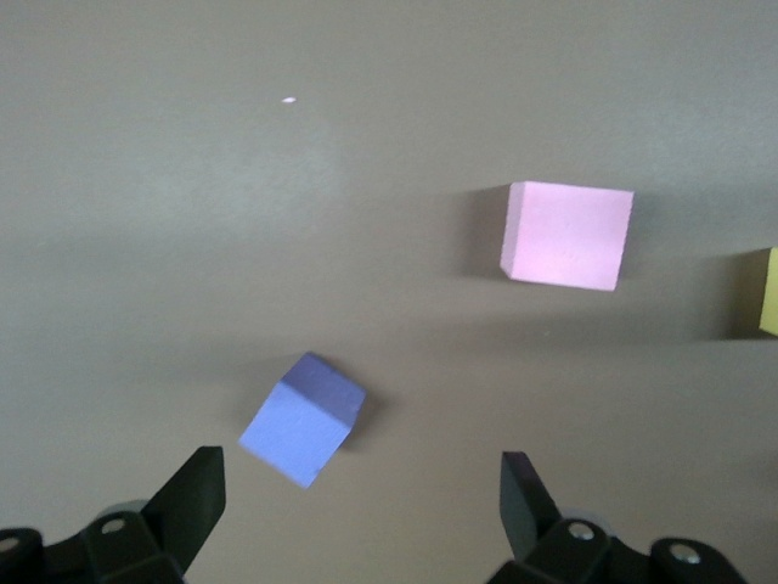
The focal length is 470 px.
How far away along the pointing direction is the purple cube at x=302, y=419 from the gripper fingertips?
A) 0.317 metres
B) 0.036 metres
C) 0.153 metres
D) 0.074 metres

C

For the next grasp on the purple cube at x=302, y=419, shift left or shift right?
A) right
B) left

B

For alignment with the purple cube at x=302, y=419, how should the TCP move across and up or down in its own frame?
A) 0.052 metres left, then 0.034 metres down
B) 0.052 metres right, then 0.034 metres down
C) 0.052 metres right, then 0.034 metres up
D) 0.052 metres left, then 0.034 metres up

A

